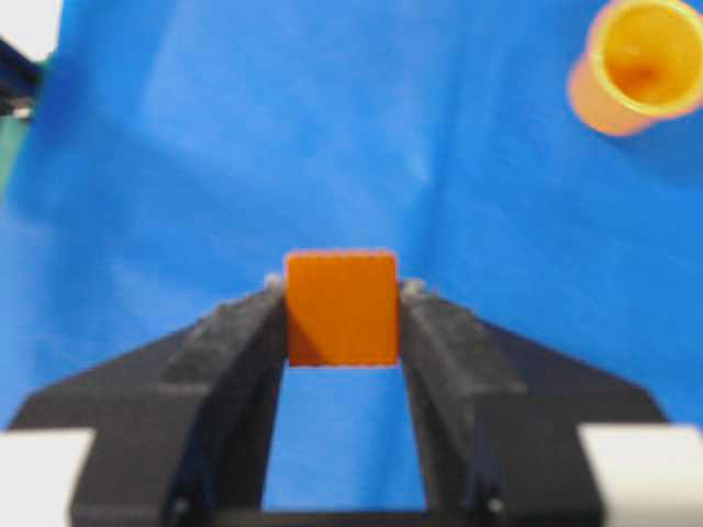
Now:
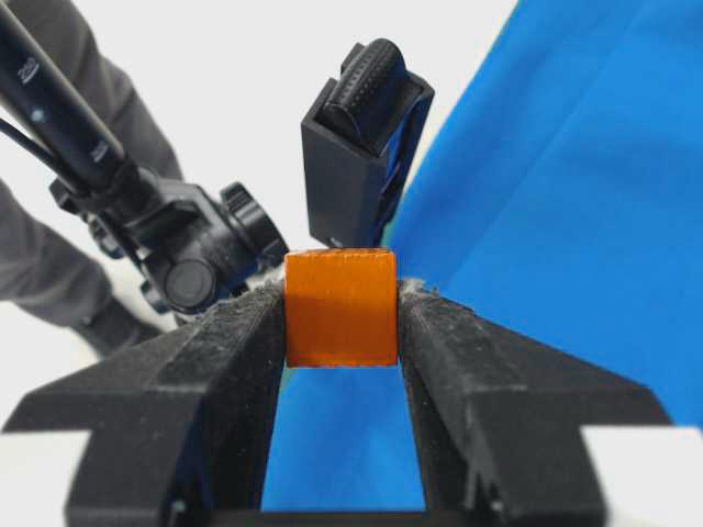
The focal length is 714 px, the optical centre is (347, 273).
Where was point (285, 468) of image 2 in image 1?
[29, 322]
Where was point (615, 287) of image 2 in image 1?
[327, 34]
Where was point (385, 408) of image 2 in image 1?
[116, 232]
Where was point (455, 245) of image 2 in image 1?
[147, 36]
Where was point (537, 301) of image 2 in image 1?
[249, 73]
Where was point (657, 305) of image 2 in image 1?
[374, 42]
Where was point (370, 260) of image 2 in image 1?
moved
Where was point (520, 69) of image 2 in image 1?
out of view
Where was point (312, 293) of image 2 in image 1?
moved
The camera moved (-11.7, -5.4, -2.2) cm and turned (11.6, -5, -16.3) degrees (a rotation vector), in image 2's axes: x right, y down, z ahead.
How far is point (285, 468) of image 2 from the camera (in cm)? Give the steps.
Match in image 1: (29, 322)
Lens distortion: small
Corrected for the turn = (29, 322) rotated by (-11.6, 5, 16.3) degrees = (73, 382)
Shift in x = 73 - 285 = -212 px
Pixels from centre = 73 - 347 = -274 px
Depth = (focal length * move right - pixels from centre * move ahead) / shift = (714 * (-11.7) - (-274) * (-2.2)) / (-212) = (-8353.8 - 602.8) / (-212) = -8956.6 / (-212) = 42.2 cm
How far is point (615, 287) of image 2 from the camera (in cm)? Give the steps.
Match in image 1: (327, 34)
Lens distortion: small
Corrected for the turn = (327, 34) rotated by (-11.6, 5, 16.3) degrees = (434, 196)
Shift in x = 434 - 615 = -181 px
Pixels from centre = 434 - 347 = 87 px
Depth = (focal length * move right - pixels from centre * move ahead) / shift = (714 * (-11.7) - 87 * (-2.2)) / (-181) = (-8353.8 - (-191.4)) / (-181) = -8162.4 / (-181) = 45.1 cm
